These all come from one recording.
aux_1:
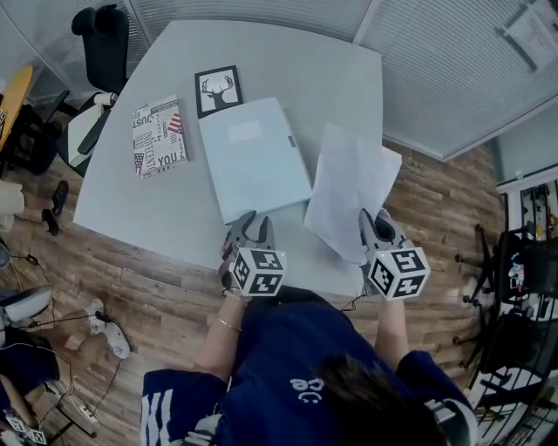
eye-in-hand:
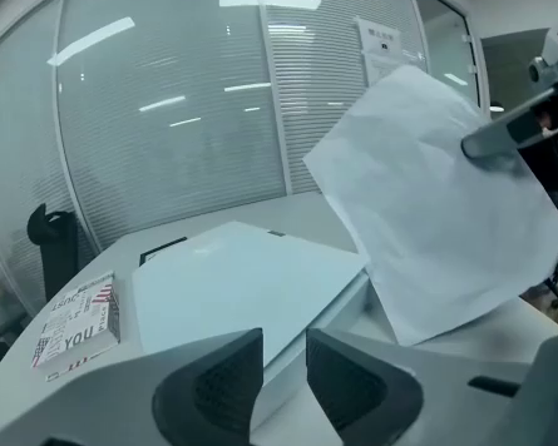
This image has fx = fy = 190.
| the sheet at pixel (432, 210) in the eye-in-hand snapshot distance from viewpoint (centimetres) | 16 |
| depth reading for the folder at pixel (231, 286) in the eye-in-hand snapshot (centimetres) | 20 |
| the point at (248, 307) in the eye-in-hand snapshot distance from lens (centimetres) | 17 |
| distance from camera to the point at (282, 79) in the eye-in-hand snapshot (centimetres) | 79 |
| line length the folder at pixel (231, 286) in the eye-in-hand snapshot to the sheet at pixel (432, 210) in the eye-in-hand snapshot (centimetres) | 23 |
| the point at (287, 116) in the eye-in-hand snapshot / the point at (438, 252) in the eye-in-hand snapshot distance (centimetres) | 89 |
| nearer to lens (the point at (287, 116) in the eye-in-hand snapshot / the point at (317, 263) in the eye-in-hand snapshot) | point at (317, 263) in the eye-in-hand snapshot |
